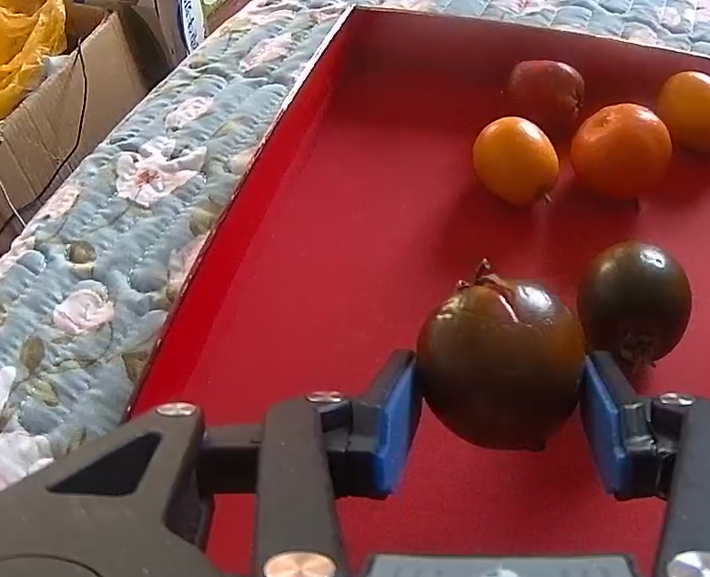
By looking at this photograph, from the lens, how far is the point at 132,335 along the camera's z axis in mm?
231

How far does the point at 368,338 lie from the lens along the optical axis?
21.7cm

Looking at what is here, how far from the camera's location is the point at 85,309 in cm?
24.1

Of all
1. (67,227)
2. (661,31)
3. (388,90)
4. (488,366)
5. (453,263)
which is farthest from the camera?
(661,31)

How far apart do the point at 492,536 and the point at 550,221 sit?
12.5cm

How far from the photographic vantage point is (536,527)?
176mm

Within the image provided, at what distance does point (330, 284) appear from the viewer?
231mm

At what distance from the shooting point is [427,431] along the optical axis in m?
0.20

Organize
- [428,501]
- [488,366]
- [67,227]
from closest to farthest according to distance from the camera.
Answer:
[488,366] < [428,501] < [67,227]

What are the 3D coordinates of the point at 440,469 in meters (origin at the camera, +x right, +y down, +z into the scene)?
(0.023, 0.052, 0.189)

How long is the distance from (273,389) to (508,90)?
0.16 m

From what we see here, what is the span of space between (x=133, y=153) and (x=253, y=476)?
23.5 cm

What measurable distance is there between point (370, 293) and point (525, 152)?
77 mm

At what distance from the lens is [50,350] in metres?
0.23

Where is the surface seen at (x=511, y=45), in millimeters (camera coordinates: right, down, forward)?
(69, -110, 289)

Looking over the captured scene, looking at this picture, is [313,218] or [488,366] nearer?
[488,366]

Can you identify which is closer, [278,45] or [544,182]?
[544,182]

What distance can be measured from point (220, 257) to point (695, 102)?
204 millimetres

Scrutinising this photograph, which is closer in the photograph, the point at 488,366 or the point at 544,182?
the point at 488,366

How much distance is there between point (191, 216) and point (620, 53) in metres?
0.20

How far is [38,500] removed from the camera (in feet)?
0.25

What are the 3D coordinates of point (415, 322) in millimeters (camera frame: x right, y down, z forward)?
(19, 11, 221)

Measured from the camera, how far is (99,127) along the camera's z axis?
35.63 inches
